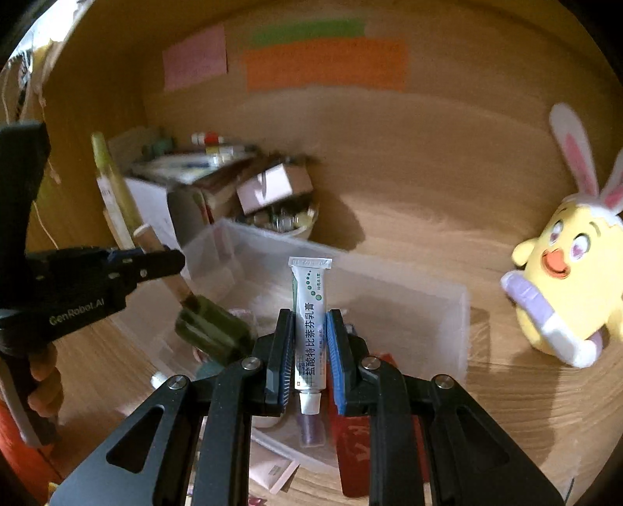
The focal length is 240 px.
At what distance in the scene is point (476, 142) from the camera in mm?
200

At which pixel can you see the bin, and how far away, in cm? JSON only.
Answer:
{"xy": [460, 311], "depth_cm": 15.8}

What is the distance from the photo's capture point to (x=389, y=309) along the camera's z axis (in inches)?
8.80

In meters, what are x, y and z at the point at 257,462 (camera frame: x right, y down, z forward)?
(-0.038, 0.154, 0.130)

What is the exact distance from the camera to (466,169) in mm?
224

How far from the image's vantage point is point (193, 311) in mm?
176

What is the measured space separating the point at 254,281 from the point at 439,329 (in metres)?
0.215

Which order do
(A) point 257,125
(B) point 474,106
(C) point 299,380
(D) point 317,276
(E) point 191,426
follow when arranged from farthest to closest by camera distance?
(A) point 257,125, (B) point 474,106, (D) point 317,276, (C) point 299,380, (E) point 191,426

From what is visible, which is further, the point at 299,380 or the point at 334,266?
the point at 334,266

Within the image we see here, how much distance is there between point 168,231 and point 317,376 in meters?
0.247

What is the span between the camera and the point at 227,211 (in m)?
0.294

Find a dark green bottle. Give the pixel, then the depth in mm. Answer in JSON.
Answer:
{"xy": [210, 327], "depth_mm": 173}

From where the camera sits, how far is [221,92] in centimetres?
27.5

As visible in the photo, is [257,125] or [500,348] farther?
[257,125]

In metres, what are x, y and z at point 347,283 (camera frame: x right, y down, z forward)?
(0.038, 0.024, 0.227)

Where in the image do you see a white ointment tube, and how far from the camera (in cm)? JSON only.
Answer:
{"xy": [310, 311], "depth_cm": 11.9}

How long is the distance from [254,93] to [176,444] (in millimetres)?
354

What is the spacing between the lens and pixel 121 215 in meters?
0.250

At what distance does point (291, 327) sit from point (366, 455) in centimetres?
8.0

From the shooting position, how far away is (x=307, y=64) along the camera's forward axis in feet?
0.716
